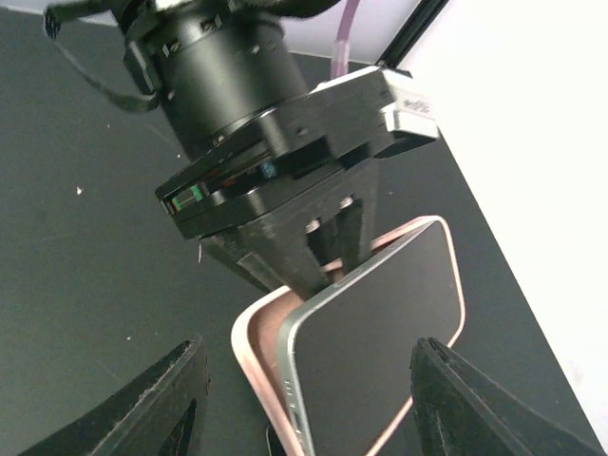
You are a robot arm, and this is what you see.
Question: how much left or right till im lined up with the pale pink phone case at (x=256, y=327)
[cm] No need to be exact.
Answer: left 2 cm

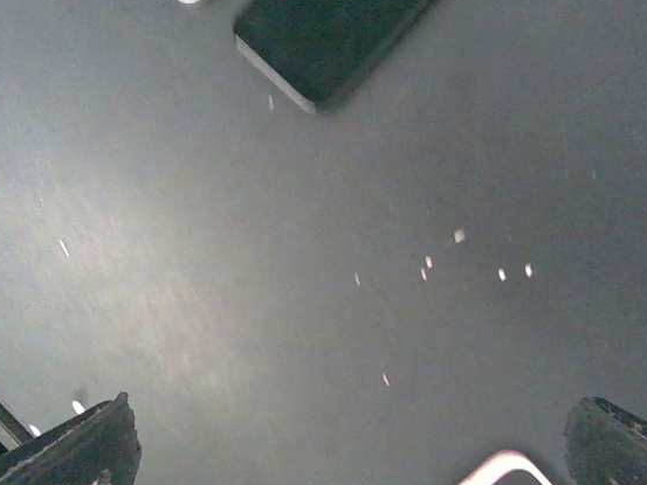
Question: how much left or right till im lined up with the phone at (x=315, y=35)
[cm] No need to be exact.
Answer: left 2 cm

